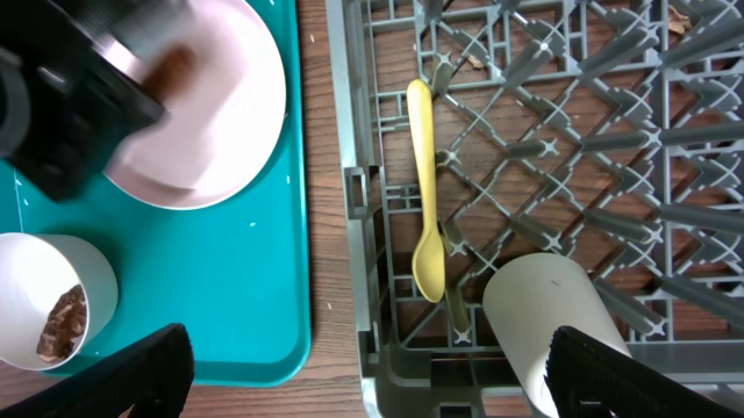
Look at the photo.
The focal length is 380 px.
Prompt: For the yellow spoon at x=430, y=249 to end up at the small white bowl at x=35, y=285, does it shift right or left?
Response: left

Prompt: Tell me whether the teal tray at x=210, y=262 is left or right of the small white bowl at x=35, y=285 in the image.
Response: right

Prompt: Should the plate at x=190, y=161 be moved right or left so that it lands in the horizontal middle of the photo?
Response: right

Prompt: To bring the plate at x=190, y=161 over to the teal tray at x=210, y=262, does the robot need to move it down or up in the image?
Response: down

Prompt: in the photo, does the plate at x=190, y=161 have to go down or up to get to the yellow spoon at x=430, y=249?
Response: down

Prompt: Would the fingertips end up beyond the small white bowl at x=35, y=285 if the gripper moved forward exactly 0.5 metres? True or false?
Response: True

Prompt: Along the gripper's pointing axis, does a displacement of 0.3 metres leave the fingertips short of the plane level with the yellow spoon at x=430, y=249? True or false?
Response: False

